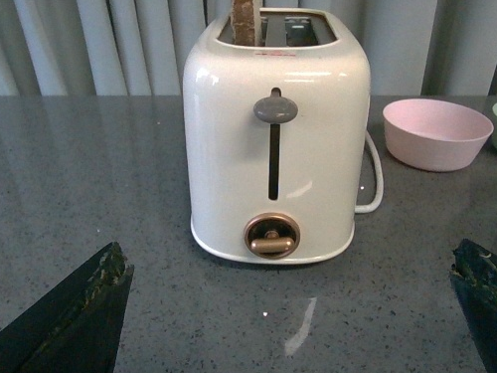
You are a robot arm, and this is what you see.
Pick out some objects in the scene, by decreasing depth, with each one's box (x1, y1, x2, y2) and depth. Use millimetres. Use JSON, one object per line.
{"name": "pink bowl", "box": [383, 98, 493, 172], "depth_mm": 492}
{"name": "white toaster", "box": [183, 8, 370, 265], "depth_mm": 237}

